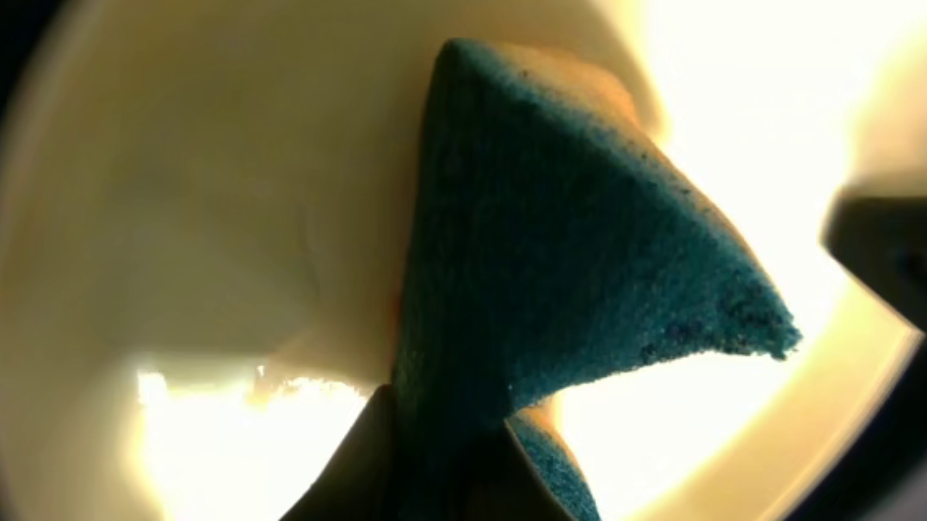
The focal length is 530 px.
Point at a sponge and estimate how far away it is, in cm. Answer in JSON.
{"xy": [585, 276], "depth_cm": 7.5}
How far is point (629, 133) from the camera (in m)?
0.087
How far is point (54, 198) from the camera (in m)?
0.077
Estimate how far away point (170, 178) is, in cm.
8.2
